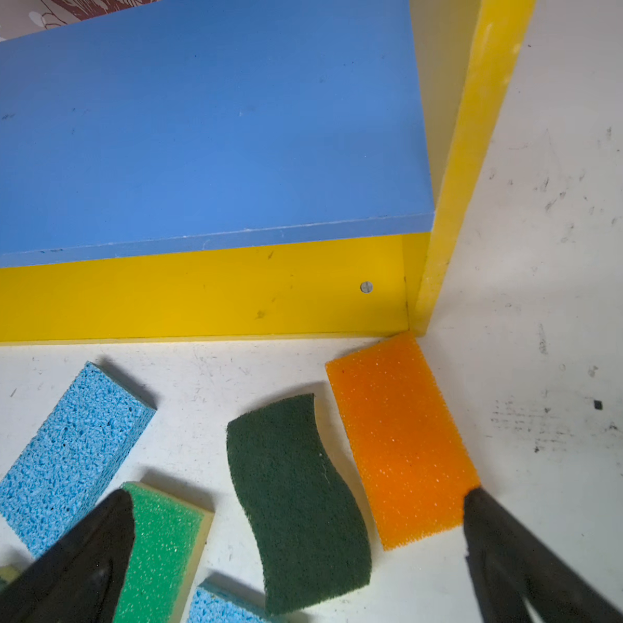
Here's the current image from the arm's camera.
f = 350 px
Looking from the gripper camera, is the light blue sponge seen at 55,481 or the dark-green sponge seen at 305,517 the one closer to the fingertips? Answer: the dark-green sponge
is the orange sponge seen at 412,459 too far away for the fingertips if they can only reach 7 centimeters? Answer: yes
